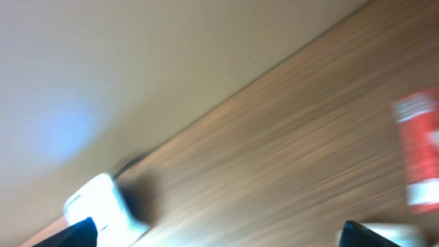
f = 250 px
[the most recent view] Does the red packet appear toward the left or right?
right
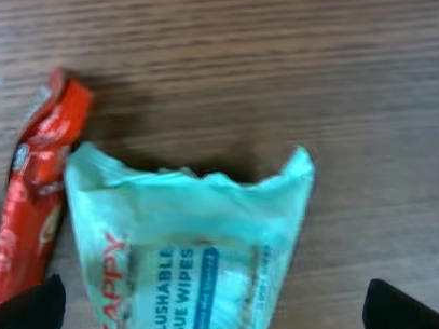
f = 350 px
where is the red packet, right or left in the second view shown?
left
